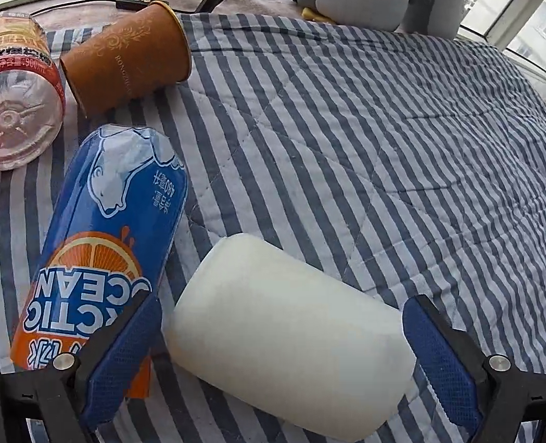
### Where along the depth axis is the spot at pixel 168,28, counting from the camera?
The depth is 18.5 cm.

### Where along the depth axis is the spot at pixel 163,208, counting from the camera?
The depth is 14.2 cm.

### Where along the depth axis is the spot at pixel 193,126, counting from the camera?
The depth is 22.9 cm.

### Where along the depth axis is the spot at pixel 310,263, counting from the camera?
The depth is 20.7 cm.

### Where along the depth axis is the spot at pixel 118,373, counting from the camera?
The depth is 7.9 cm.

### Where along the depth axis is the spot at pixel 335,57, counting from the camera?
The depth is 33.2 cm.

